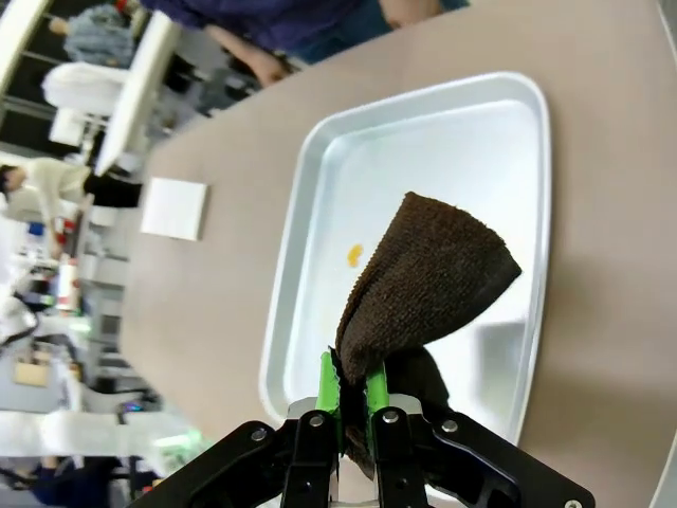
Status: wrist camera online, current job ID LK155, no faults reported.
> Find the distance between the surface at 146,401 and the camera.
The depth is 2.24 meters.
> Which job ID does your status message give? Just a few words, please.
LK155
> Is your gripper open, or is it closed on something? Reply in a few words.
Closed on a cloth
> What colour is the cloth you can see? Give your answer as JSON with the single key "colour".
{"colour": "dark brown"}
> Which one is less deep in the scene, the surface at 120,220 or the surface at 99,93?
The surface at 99,93 is closer to the camera.
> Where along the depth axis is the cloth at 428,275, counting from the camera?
The camera is 0.13 meters from the cloth at 428,275.
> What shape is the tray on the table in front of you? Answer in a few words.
Rectangular with rounded corners
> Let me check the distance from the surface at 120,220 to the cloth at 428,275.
roughly 4.52 meters
